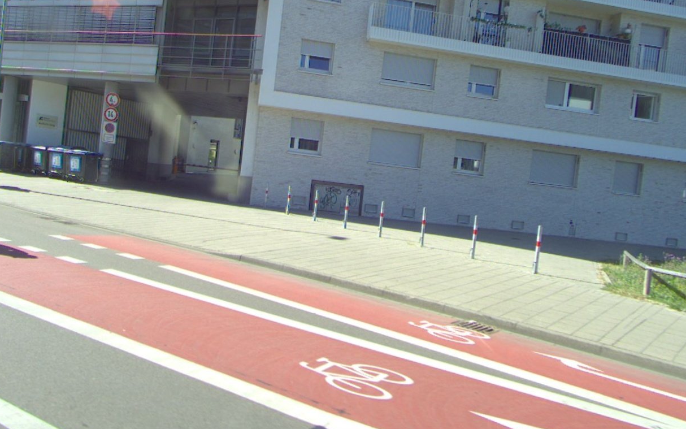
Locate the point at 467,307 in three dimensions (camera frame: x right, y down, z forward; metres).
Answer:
(1.73, 1.26, 8.13)

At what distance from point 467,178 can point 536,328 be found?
17207 millimetres

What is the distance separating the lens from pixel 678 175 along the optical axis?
86.5 feet

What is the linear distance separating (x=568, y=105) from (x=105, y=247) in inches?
828

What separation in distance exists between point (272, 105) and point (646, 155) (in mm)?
16347

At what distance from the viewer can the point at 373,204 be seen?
23.3 meters

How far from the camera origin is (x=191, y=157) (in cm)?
4677

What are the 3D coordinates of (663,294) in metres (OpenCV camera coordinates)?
(5.97, 1.42, 11.08)

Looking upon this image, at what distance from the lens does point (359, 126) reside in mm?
22930

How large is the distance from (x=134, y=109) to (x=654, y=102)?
25.1 metres

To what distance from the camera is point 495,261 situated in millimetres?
13215

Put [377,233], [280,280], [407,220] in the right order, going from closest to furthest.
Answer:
[280,280], [377,233], [407,220]

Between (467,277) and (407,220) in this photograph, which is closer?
(467,277)

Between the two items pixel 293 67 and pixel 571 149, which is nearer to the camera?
pixel 293 67

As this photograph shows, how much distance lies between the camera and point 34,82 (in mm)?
25304

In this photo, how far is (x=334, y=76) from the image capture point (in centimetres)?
2201

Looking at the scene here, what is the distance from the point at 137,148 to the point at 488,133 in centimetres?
1824

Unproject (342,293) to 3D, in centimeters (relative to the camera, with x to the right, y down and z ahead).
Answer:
(-3, 115, 850)

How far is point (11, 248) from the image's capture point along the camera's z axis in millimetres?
8238

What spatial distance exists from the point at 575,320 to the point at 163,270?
5947 millimetres

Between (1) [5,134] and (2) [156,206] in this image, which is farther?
(1) [5,134]

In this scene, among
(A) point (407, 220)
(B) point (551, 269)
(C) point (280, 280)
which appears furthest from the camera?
(A) point (407, 220)

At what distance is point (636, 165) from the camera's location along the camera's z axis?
26.0 meters
